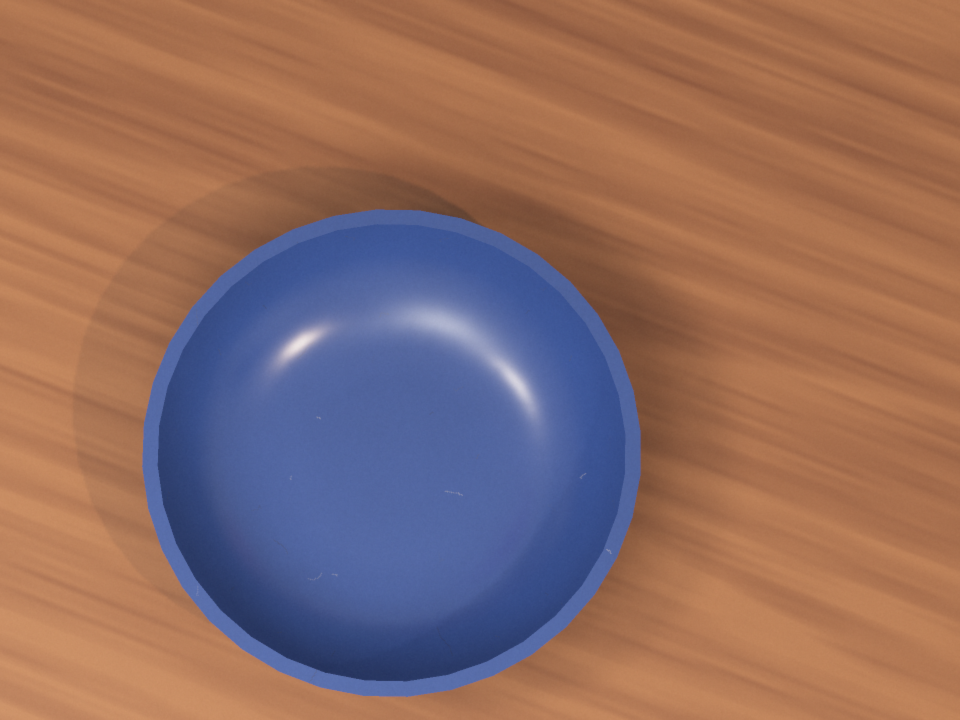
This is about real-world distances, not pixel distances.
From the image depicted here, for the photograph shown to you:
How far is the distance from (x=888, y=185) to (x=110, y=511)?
17.1 centimetres

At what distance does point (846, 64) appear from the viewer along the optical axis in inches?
33.16

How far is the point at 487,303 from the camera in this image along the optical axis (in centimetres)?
81.9

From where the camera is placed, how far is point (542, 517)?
814 millimetres

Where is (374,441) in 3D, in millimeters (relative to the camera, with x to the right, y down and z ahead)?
(-21, 16, 820)

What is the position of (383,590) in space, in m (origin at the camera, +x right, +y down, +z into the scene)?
(-0.019, 0.046, 0.813)

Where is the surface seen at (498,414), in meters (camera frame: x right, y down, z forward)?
(0.004, 0.011, 0.821)

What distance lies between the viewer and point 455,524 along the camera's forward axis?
0.816m

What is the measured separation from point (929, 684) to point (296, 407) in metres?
0.137

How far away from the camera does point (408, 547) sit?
815 mm

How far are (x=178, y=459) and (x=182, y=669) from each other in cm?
4.2

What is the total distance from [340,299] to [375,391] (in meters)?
0.020

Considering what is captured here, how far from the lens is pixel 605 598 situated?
81.6 cm

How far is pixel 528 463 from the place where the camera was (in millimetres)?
818

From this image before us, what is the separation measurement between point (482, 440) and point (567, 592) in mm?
40

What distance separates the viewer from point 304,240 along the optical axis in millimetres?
809

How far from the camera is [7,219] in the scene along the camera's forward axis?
83.4 centimetres
